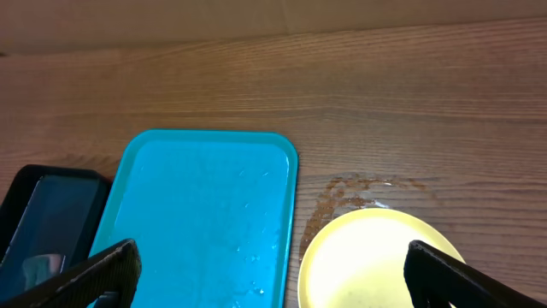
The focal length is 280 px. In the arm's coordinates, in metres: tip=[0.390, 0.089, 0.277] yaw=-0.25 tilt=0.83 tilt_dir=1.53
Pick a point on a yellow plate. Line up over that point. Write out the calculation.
Yellow plate: at (350, 277)
Going straight down, the gripper lands at: (321, 261)
Offset right in the image: about 0.034 m
Offset up in the image: about -0.018 m
Image right, in the arm's axes = (cos(yaw), sin(yaw)) = (cos(-0.25), sin(-0.25)) = (0.969, -0.247)
Image up, in the arm's axes = (-sin(yaw), cos(yaw)) = (0.247, 0.969)
Move = offset right * image right + offset up * image up = 0.034 * (0.969, -0.247) + (-0.018) * (0.247, 0.969) = (0.029, -0.026) m
Target = tip + move = (0.390, 0.089) + (0.029, -0.026) = (0.419, 0.063) m
Distance to move = sqrt(0.029^2 + (-0.026)^2) = 0.039 m
Lined up already (within 0.02 m)? 0.039 >= 0.02, so no
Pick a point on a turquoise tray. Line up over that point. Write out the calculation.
Turquoise tray: at (200, 202)
Going straight down, the gripper lands at: (321, 261)
Offset right in the image: about -0.178 m
Offset up in the image: about 0.084 m
Image right, in the arm's axes = (cos(yaw), sin(yaw)) = (cos(-0.25), sin(-0.25)) = (0.969, -0.247)
Image up, in the arm's axes = (-sin(yaw), cos(yaw)) = (0.247, 0.969)
Move = offset right * image right + offset up * image up = -0.178 * (0.969, -0.247) + 0.084 * (0.247, 0.969) = (-0.152, 0.125) m
Target = tip + move = (0.390, 0.089) + (-0.152, 0.125) = (0.238, 0.214) m
Distance to move = sqrt((-0.152)^2 + 0.125^2) = 0.197 m
Lined up already (within 0.02 m)? 0.197 >= 0.02, so no
